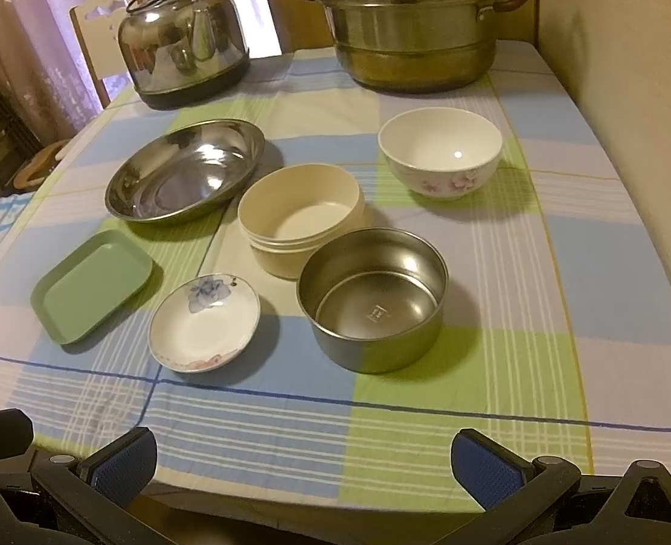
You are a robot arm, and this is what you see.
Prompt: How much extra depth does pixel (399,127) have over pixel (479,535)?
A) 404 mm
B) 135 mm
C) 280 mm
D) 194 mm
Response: A

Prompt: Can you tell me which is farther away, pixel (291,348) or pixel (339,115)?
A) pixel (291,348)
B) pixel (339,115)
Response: B

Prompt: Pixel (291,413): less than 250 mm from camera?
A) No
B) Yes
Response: A

